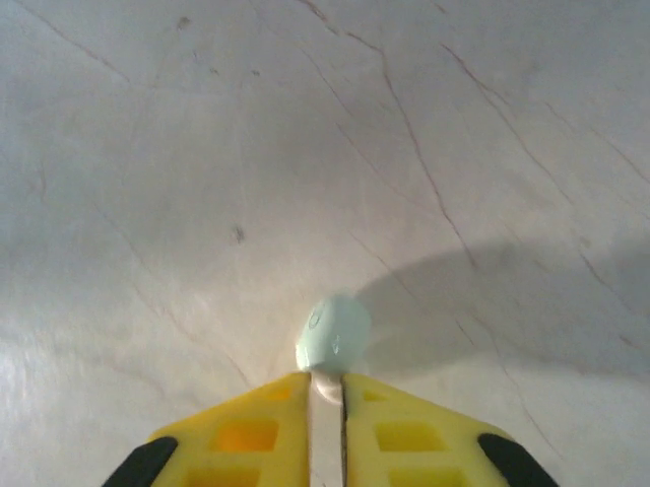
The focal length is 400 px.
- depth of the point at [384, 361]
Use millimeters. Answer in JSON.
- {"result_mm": 104}
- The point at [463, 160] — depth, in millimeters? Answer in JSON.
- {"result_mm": 98}
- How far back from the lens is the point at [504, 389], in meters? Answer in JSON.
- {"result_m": 0.099}
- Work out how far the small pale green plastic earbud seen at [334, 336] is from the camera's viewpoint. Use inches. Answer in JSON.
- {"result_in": 4.0}
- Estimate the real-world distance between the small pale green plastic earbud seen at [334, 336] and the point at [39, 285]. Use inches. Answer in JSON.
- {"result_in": 3.6}
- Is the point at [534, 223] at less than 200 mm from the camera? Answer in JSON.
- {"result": true}
